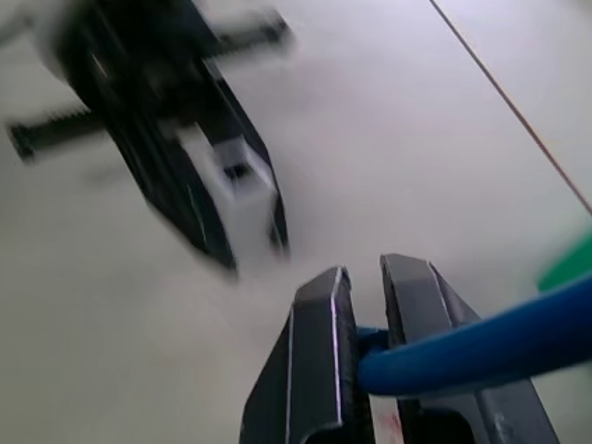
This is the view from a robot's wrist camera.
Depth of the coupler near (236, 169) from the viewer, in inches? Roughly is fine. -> About 8 inches.
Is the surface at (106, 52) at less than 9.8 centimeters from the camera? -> No.
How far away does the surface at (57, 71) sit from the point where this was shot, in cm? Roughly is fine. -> About 21 centimeters.
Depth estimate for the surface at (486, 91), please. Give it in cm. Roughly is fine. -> About 34 centimeters.
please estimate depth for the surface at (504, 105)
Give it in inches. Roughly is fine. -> About 13 inches.
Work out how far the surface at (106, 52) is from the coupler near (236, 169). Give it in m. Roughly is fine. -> About 0.06 meters.
